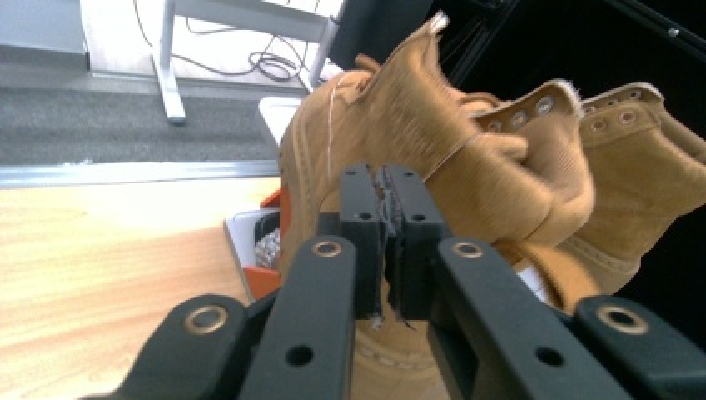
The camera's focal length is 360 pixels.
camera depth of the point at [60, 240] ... 33.8cm
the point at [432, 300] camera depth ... 8.0cm
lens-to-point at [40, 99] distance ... 120.6cm
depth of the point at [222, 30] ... 201.7cm
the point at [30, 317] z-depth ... 29.0cm
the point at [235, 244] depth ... 40.4cm
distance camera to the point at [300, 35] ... 178.1cm
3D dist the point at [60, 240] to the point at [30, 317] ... 7.6cm
